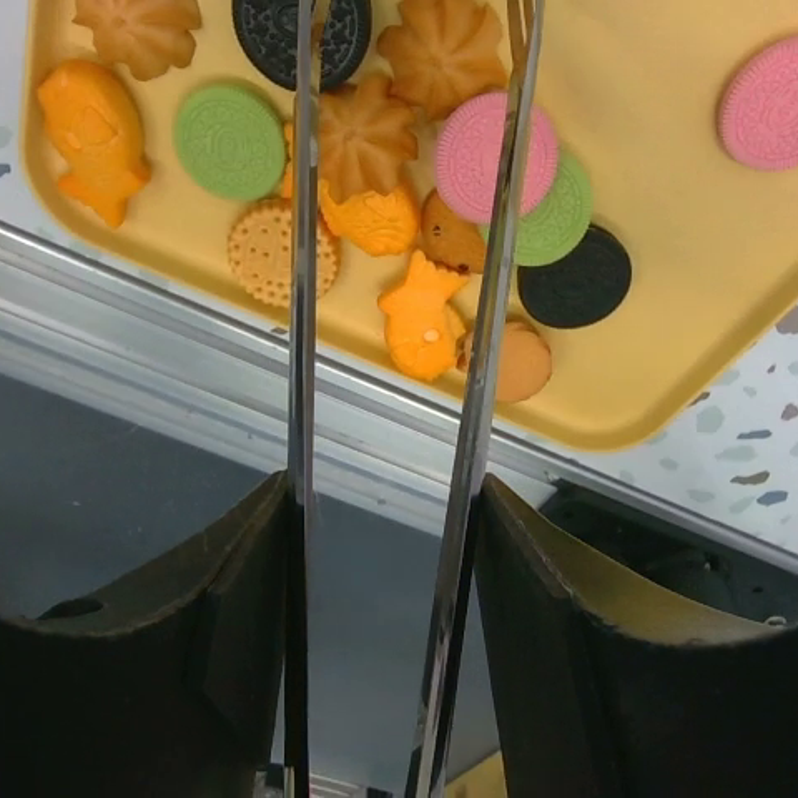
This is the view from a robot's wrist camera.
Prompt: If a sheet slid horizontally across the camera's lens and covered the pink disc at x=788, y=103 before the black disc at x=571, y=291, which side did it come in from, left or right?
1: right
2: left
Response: 1

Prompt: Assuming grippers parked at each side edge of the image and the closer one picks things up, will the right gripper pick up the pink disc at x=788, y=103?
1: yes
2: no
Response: 1

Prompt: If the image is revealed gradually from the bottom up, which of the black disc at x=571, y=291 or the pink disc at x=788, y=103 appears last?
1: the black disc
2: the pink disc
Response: 2

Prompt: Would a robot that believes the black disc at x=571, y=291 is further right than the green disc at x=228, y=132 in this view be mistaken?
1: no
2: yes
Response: 1

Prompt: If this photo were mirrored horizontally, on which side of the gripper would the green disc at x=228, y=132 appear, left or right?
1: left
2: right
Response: 2

